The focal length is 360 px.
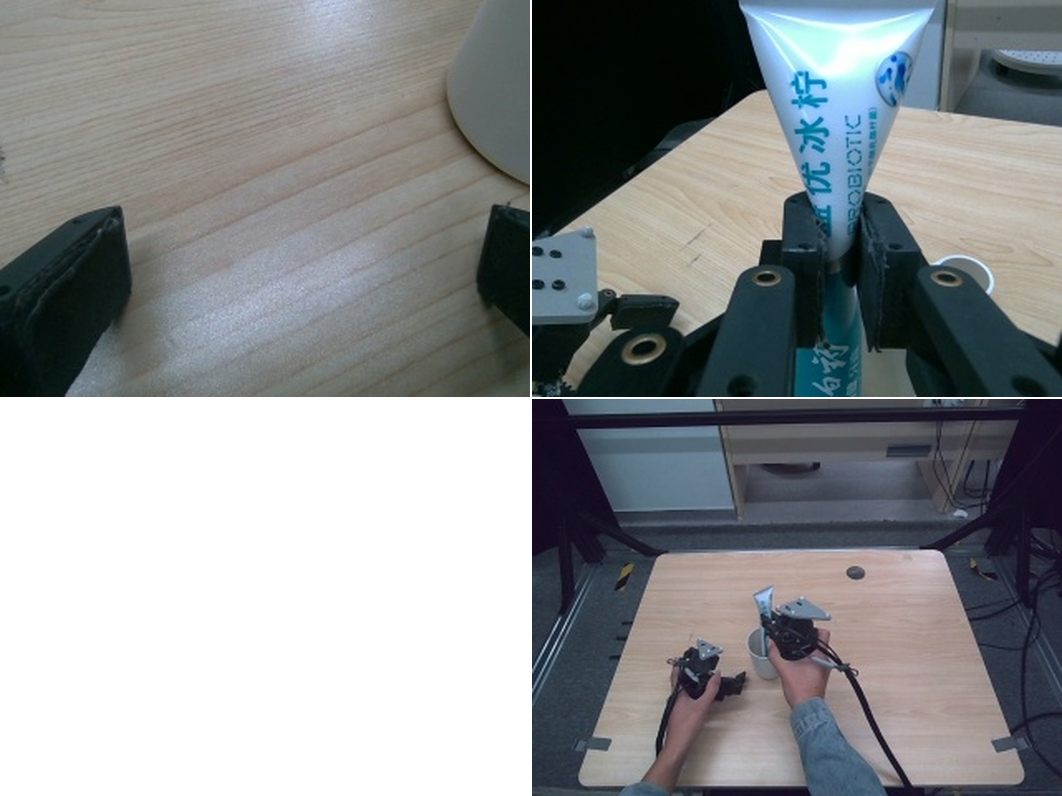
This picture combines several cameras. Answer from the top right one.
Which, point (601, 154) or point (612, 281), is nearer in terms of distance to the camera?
point (612, 281)

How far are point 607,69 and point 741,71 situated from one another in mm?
476

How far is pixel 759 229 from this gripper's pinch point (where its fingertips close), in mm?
215

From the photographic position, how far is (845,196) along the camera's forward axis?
0.285 ft

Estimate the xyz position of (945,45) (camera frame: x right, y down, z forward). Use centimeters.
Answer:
(52.8, -54.5, 126.6)

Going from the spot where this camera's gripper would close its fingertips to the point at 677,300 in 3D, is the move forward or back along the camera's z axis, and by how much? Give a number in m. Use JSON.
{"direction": "forward", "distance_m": 0.147}

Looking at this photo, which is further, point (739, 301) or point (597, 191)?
point (597, 191)

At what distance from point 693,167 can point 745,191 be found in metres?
0.09

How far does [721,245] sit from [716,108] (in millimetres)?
1422

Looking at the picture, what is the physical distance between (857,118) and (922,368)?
5.2 centimetres

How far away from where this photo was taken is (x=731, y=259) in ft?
0.98

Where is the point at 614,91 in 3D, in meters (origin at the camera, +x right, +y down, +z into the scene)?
(-0.664, -0.388, 1.308)

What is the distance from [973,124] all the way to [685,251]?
32.7cm

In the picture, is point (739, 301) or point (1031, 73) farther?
point (1031, 73)

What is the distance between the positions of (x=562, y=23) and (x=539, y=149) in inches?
15.78

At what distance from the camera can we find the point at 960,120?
1.320 feet

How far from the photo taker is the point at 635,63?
1337mm

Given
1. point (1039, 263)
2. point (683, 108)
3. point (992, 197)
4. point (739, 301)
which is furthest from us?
point (683, 108)

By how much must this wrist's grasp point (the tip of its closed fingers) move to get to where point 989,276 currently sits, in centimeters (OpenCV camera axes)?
(5.8, 2.0, 1.4)

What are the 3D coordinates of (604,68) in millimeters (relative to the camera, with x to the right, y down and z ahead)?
(-670, -452, 1252)

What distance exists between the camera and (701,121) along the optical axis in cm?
167.8

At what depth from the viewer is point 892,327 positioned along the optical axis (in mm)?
80

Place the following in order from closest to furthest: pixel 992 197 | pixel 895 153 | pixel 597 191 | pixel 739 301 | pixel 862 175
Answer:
pixel 739 301
pixel 862 175
pixel 992 197
pixel 895 153
pixel 597 191

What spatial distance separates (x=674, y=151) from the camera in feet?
1.51

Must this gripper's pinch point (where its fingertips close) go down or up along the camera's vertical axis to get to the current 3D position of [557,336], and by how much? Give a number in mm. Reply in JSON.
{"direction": "down", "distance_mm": 46}

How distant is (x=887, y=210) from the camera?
0.308 ft

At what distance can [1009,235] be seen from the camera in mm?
270
